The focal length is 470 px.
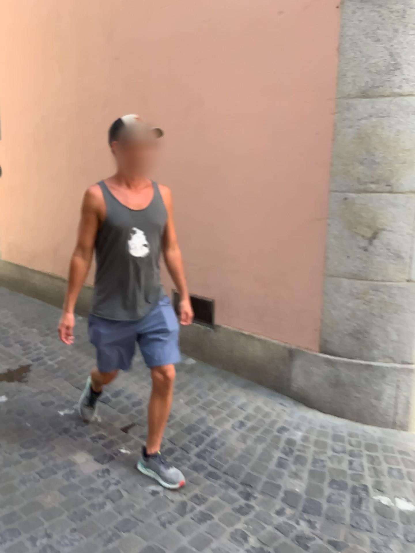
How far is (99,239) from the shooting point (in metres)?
2.31

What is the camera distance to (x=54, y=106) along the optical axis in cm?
457

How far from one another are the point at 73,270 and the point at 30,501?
1.10 m

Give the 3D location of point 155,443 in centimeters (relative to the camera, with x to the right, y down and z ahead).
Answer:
(-28, 90, 248)

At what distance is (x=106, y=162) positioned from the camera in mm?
4246

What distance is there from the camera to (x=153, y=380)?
95.3 inches

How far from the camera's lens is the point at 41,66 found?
4570mm

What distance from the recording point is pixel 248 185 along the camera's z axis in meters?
3.13

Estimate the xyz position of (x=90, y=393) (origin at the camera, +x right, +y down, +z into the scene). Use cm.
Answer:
(-74, 74, 292)

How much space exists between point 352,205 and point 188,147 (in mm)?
1357

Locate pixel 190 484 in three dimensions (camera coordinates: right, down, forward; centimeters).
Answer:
(-9, 107, 237)

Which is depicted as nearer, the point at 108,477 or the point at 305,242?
the point at 108,477

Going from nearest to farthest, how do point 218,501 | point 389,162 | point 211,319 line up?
point 218,501 < point 389,162 < point 211,319

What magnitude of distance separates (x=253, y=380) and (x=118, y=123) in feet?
6.69

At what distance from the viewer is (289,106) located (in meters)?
2.82

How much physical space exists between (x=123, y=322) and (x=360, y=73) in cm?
184

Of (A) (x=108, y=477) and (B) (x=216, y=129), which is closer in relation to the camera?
(A) (x=108, y=477)

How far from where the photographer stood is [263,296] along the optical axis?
10.5 feet

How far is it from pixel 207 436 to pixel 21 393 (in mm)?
1426

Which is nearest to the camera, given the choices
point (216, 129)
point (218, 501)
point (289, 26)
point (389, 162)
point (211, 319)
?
point (218, 501)

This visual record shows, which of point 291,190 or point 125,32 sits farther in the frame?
point 125,32

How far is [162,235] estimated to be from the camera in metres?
2.46

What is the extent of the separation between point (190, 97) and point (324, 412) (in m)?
2.36
